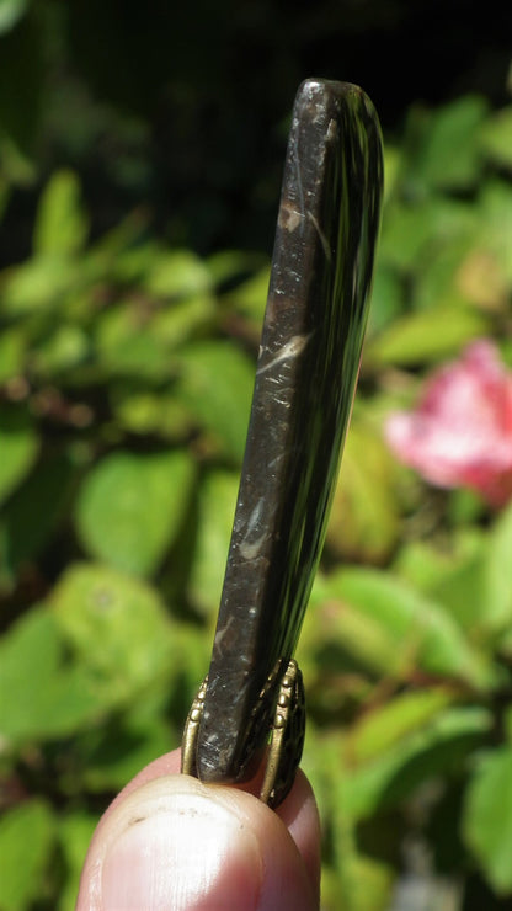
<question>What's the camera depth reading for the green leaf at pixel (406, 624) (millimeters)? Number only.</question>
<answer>341</answer>
